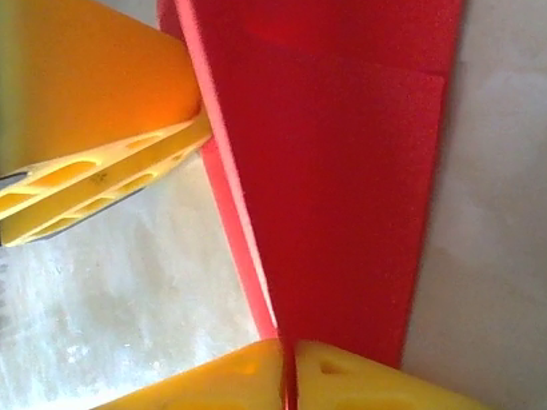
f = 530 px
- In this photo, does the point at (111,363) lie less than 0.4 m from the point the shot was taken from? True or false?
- True
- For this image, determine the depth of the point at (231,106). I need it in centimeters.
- 8.8 cm
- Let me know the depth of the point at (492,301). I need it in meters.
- 0.076 m
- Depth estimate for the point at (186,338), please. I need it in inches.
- 5.9 in
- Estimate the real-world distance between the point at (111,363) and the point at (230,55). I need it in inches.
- 5.7 in
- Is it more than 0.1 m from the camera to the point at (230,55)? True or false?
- False
